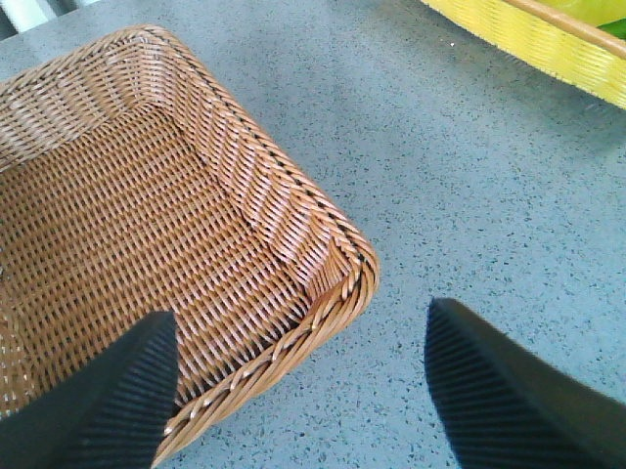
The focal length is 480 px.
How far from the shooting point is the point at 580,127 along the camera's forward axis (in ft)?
1.236

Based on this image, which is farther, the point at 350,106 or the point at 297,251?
the point at 350,106

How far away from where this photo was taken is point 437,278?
1.051 feet

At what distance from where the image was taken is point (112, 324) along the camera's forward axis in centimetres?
31.4

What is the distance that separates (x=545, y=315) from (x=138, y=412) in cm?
27.3

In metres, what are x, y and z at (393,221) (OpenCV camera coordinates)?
(0.059, 0.006, 0.352)

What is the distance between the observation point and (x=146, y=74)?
43.3 cm

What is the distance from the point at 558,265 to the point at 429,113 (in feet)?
0.536

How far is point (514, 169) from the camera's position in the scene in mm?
362

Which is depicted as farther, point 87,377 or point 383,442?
point 383,442

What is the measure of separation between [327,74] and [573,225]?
25.3 centimetres

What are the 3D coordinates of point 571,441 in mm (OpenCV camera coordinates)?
(34, 30, 63)

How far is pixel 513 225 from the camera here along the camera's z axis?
0.335m

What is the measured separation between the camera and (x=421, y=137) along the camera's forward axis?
0.395 metres

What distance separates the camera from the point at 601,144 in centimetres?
36.4

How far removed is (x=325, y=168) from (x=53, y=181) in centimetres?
22.3

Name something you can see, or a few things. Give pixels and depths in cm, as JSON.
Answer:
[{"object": "brown wicker basket", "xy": [284, 210], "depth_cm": 31.5}]
